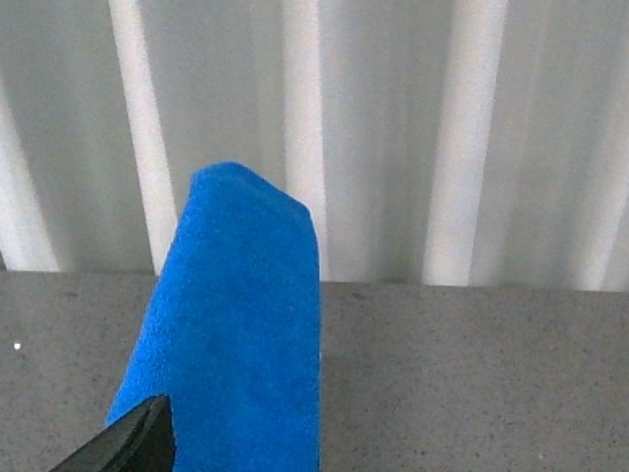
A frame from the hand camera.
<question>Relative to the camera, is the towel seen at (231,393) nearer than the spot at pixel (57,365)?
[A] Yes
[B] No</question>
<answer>[A]</answer>
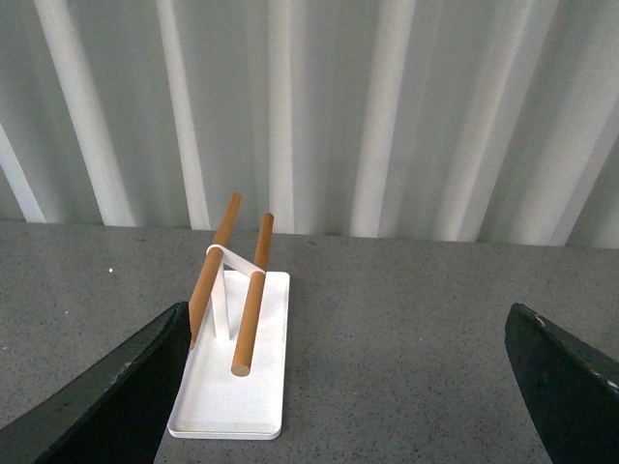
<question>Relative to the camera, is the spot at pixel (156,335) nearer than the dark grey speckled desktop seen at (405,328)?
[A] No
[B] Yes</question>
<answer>[B]</answer>
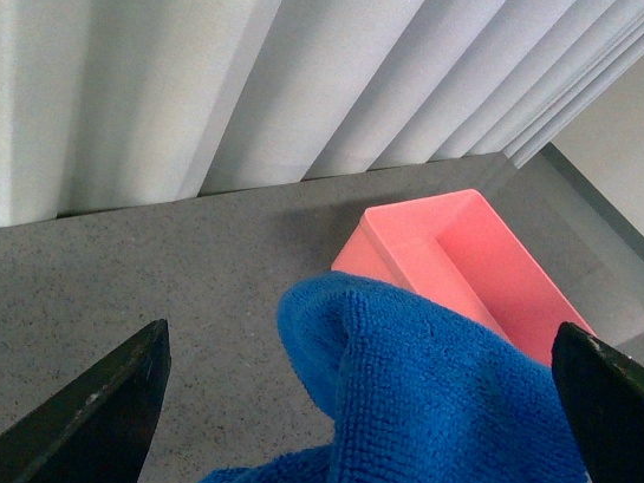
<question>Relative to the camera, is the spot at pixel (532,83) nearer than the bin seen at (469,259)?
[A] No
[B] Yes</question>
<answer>[A]</answer>
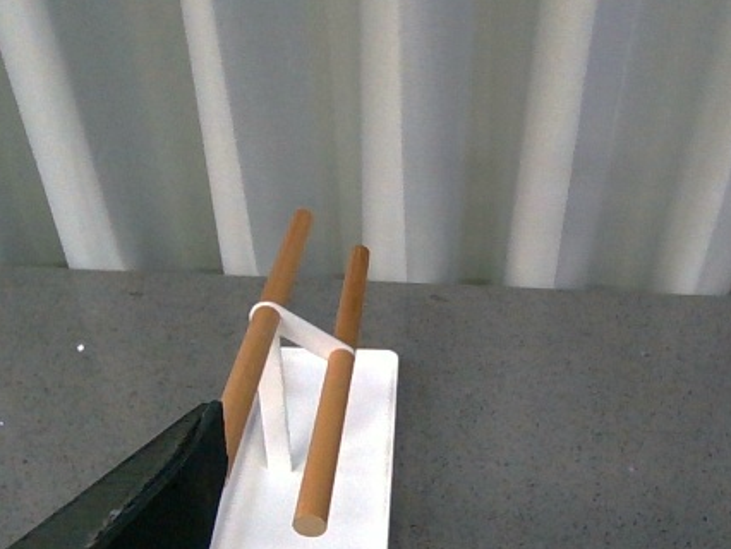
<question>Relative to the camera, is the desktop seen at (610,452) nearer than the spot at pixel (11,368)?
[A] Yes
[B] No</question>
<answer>[A]</answer>
